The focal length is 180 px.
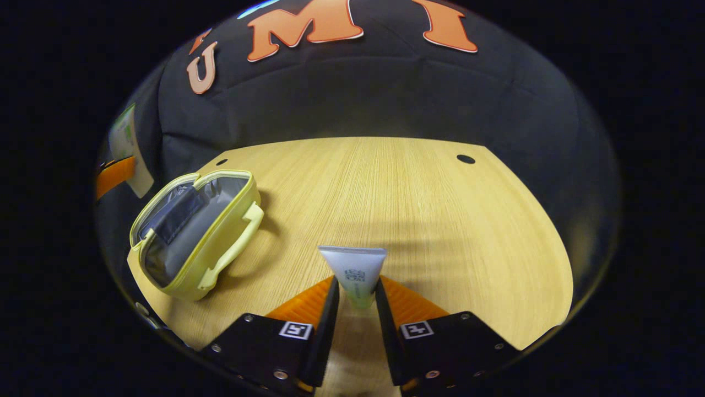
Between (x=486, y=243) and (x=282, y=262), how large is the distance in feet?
0.952

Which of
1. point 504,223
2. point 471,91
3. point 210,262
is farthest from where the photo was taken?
point 471,91

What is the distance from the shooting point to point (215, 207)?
0.304 meters

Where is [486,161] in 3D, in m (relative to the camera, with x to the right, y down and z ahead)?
(0.365, -0.134, 0.376)

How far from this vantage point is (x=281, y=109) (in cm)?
46.2

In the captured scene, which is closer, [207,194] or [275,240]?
[275,240]

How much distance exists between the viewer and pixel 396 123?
46.2cm

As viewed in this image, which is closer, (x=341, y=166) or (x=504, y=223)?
(x=504, y=223)

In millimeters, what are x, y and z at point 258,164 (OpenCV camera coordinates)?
(-286, -132, 459)

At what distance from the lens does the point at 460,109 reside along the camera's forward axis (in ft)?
1.205

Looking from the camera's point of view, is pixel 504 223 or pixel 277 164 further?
pixel 277 164

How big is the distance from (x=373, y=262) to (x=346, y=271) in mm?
20

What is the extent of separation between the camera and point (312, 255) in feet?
0.730

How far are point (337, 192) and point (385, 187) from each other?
89mm

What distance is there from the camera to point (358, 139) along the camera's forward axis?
1.683 feet

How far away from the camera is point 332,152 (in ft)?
1.497

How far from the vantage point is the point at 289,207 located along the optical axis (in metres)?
0.302

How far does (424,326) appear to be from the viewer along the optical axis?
62mm

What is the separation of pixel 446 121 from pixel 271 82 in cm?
55.1

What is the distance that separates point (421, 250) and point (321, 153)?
1.247 feet

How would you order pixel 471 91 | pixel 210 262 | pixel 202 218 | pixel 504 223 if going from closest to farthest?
1. pixel 210 262
2. pixel 504 223
3. pixel 202 218
4. pixel 471 91

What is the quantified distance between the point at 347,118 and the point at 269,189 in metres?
0.327

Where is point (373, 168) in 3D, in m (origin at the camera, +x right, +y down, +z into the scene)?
(0.041, -0.087, 0.376)
